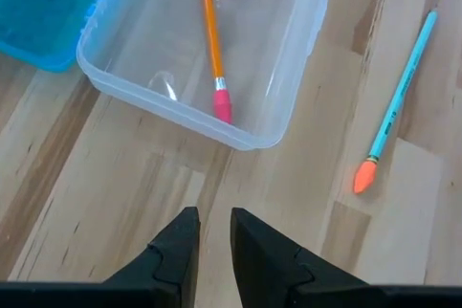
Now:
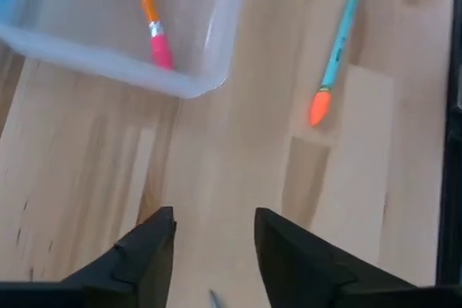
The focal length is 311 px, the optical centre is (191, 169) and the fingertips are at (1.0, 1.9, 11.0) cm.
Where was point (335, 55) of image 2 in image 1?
[384, 128]
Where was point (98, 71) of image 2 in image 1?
[161, 113]
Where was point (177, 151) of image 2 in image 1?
[223, 197]
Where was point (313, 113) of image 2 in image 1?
[358, 181]
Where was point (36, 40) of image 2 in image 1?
[113, 80]
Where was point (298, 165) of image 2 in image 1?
[338, 228]
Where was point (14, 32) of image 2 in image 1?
[97, 71]
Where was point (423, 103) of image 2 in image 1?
out of view
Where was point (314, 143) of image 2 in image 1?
[355, 210]
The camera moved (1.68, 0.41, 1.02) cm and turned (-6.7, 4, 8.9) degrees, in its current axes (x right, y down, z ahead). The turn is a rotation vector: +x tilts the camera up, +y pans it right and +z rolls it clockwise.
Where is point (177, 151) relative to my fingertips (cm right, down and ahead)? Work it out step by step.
Match in image 1: (223, 197)
Lens distortion: small
Corrected for the turn = (223, 197) rotated by (6.7, -4, -8.9) degrees = (202, 157)
Disparity in x = 202 - 177 = 25 px
Pixels from centre = 202 - 191 = 11 px
Depth = (focal length · move right - pixels from centre · move ahead) / disparity = (311 · 1.68 - 11 · 1.02) / 25 = (522.48 - 11.22) / 25 = 511.26 / 25 = 20.5 cm
Right of the camera = (x - centre x) · depth / focal length = (177 - 191) · 20.5 / 311 = -0.9 cm
Down from the camera = (y - centre y) · depth / focal length = (151 - 169) · 20.5 / 311 = -1.2 cm
Offset = (right, down, depth) - fingertips = (-0.9, -1.2, 20.5) - (1.0, 1.9, 11.0) = (-1.9, -3.1, 9.5) cm
Would the fingertips close on that exact spot? no
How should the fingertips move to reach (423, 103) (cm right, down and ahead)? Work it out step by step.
Match in image 1: out of view, so can't triangulate
Estimated depth ≈ 25.5 cm
Right of the camera ≈ 19.3 cm
Down from the camera ≈ -5.5 cm
Offset = (right, down, depth) - fingertips = (19.3, -5.5, 25.5) - (1.0, 1.9, 11.0) = (18.3, -7.4, 14.5) cm
Would the fingertips close on that exact spot? no
